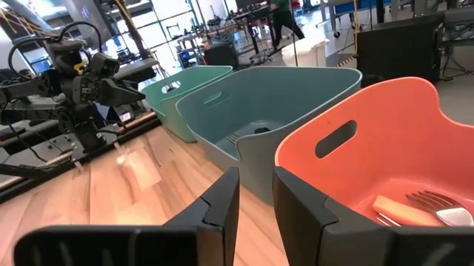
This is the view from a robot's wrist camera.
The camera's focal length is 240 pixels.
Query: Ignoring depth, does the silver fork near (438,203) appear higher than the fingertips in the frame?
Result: No.
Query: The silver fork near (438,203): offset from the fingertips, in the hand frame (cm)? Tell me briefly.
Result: The silver fork near (438,203) is 18.7 cm to the right, 8.9 cm down and 9.7 cm forward.
